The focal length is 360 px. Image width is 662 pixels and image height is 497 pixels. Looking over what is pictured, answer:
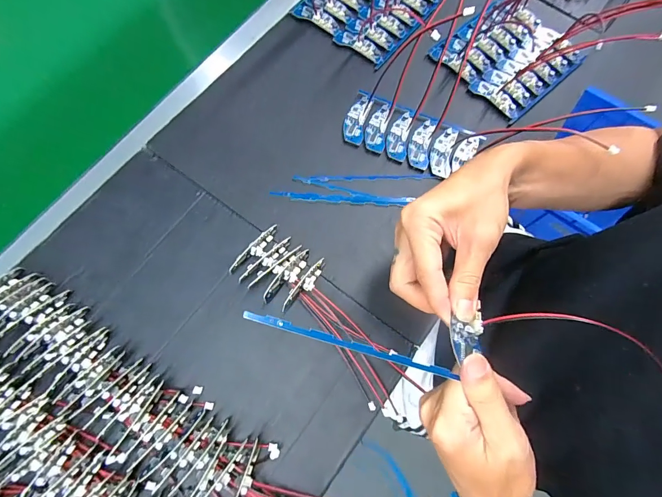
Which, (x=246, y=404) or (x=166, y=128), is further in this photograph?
(x=166, y=128)

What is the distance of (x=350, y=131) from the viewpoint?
0.410m

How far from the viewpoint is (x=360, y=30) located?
1.483 ft

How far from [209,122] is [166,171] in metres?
0.078

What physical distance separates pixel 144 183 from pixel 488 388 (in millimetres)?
380

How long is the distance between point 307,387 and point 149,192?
0.855ft

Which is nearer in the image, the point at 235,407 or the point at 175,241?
the point at 235,407

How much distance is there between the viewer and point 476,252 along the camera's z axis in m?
0.244

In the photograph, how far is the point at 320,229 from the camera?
37.9 cm

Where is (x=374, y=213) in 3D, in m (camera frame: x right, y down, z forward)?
(0.048, -0.038, 0.388)

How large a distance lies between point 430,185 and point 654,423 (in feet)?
0.896

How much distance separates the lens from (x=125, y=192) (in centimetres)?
39.5

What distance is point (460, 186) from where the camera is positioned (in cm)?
25.2

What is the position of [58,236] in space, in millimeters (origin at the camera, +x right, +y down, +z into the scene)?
(-275, -12, 382)

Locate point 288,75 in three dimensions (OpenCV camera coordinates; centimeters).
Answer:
(-5.3, -21.5, 45.4)

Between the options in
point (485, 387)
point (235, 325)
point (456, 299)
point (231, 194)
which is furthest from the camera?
point (231, 194)

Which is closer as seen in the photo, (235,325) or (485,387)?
(485,387)

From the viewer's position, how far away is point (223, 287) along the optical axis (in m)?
0.365

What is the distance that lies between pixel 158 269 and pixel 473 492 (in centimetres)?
33.3

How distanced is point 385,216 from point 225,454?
268mm

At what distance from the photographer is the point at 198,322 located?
0.357 meters

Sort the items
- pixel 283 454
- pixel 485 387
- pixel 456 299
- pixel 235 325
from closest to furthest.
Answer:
pixel 485 387 < pixel 456 299 < pixel 283 454 < pixel 235 325

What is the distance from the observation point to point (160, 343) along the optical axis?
35.0 cm
